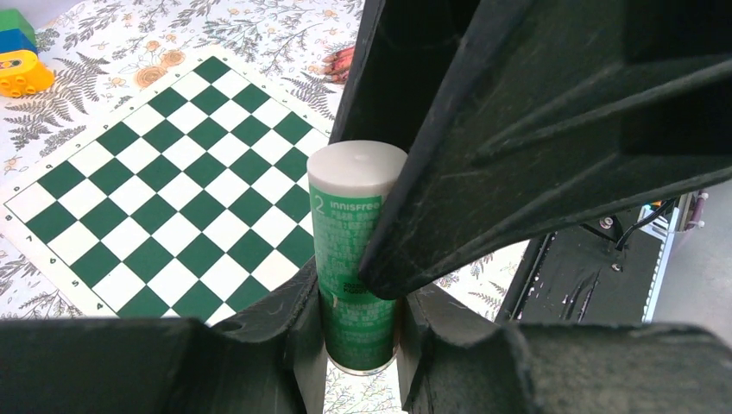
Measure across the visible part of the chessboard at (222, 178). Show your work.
Physical size ≈ 33.6 cm
Edges: (63, 291), (316, 112)
Size in pixels = √((316 - 63)² + (291 - 112)²) = 310 px
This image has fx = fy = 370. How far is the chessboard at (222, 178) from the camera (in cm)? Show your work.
Distance from the camera = focal length × physical size / size in pixels = 370 × 33.6 / 310 = 40.1 cm
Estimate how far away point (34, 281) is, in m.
0.368
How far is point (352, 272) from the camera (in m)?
0.089
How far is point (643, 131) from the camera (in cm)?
7.2
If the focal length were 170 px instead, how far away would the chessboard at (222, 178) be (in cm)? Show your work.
Distance from the camera = focal length × physical size / size in pixels = 170 × 33.6 / 310 = 18.4 cm
